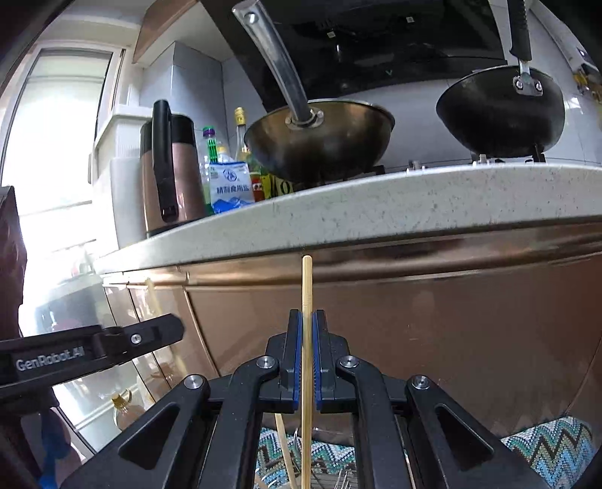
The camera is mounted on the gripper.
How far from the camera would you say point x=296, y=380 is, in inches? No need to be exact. 3
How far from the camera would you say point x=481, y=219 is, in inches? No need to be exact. 5
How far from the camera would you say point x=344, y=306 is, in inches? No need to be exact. 8
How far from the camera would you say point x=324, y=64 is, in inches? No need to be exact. 22
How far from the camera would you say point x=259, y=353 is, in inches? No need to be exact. 10
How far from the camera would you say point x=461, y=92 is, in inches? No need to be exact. 10
